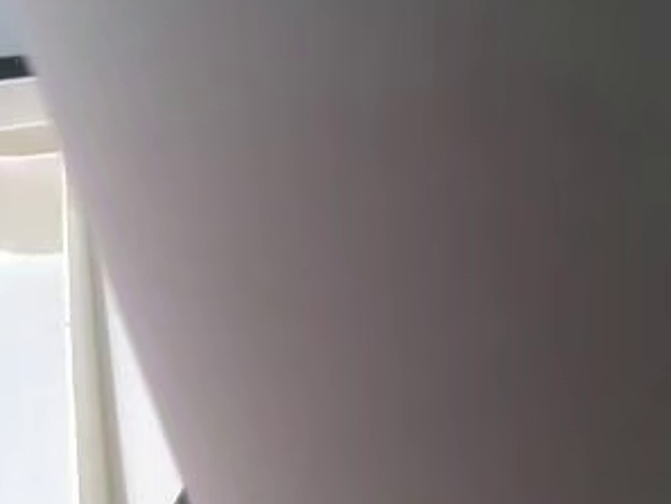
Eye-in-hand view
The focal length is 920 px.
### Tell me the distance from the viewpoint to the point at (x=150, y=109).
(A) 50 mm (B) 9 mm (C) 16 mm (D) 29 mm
A

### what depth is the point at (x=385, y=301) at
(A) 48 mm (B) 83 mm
A

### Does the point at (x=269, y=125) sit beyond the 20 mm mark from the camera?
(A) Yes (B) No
A

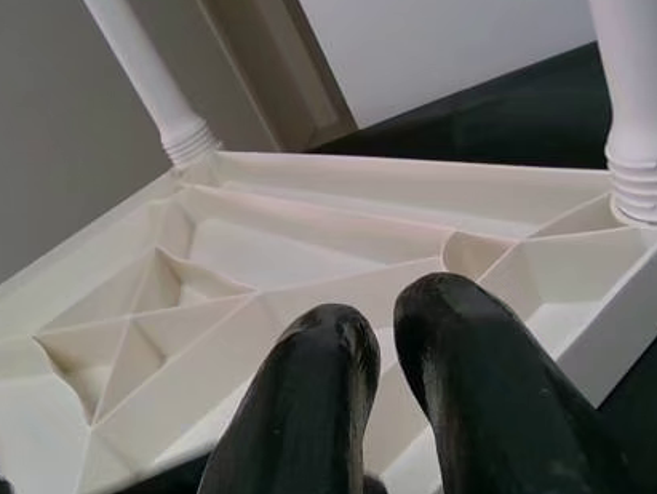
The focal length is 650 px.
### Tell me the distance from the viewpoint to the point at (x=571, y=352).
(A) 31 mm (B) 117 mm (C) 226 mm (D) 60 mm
C

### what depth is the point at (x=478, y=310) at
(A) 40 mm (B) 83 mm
B

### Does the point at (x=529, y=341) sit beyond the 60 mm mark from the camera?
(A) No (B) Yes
B

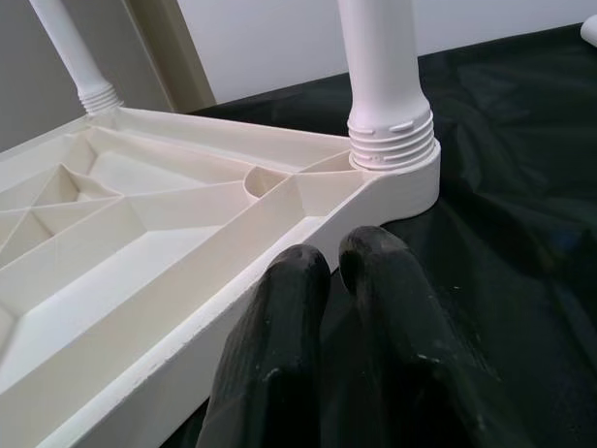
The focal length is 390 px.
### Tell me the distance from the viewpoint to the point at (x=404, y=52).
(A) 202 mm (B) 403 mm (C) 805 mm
A

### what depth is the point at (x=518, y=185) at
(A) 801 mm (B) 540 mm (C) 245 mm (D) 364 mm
C

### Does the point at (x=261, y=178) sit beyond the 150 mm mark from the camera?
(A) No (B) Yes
B

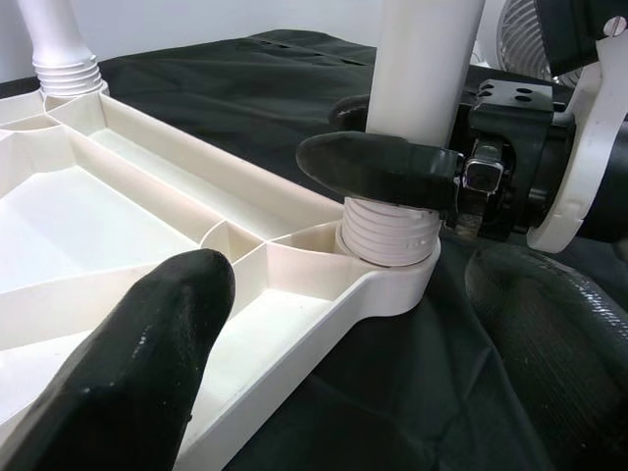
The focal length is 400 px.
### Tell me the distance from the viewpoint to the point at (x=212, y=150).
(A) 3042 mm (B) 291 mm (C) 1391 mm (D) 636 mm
B

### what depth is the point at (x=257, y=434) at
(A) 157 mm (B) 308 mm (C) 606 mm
A

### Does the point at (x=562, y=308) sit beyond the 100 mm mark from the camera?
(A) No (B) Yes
A

